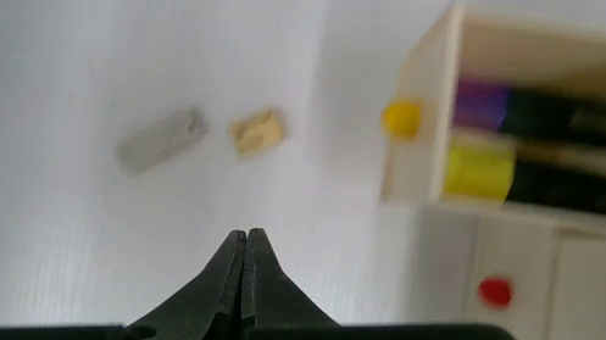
Measured across, the red knob at (x=495, y=291) comes to 19 millimetres.
The z-distance from the camera to the red knob at (x=495, y=291) is 276 millimetres.
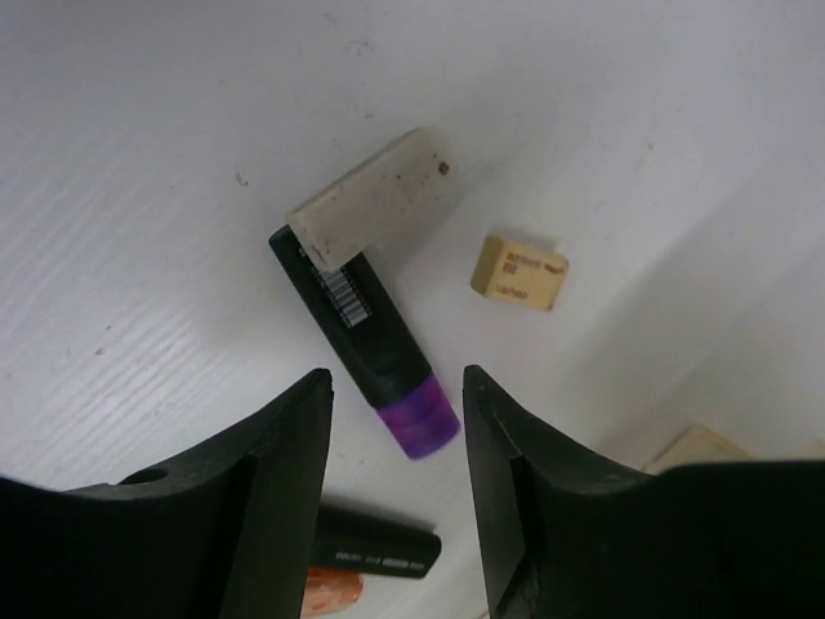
Measured across, the small tan eraser at (x=518, y=274) comes to 23 millimetres.
The z-distance from the camera to the purple cap at (x=419, y=415) is 195 millimetres.
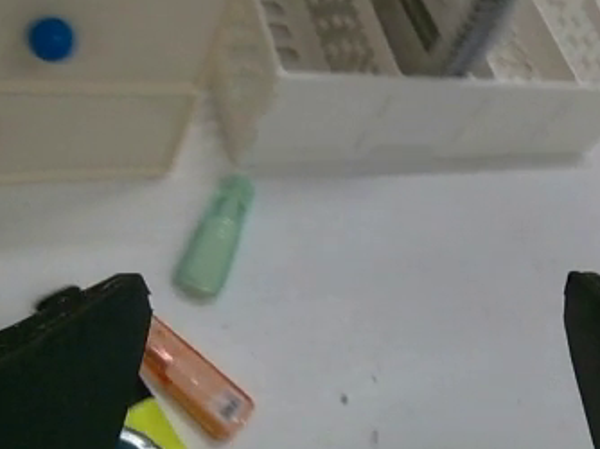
Measured across, the green tube at (x=214, y=236) comes to 27 millimetres.
The z-distance from the camera to the yellow scrap at (x=160, y=421) is 340 millimetres.
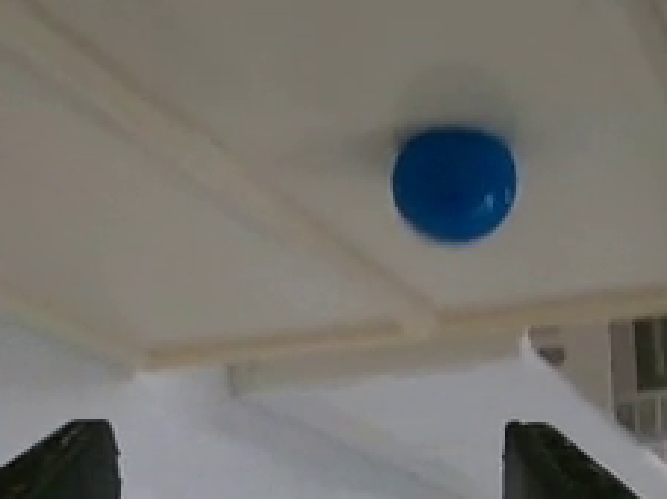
Measured across, the blue knob at (x=450, y=181) comes to 19 millimetres.
The z-distance from the camera to the blue knob at (x=450, y=181) is 172 millimetres.
